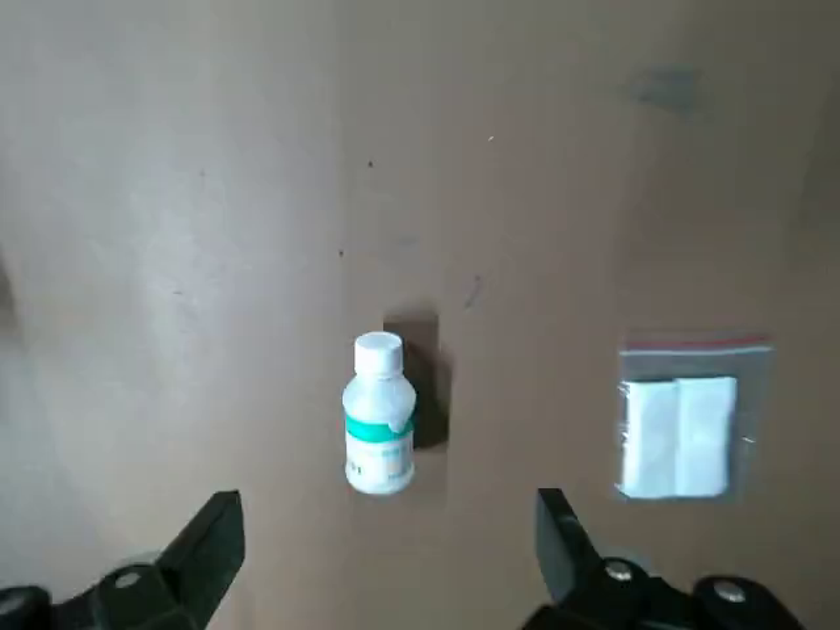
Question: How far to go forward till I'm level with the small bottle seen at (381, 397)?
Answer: approximately 0.151 m

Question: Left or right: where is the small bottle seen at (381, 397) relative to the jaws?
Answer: left

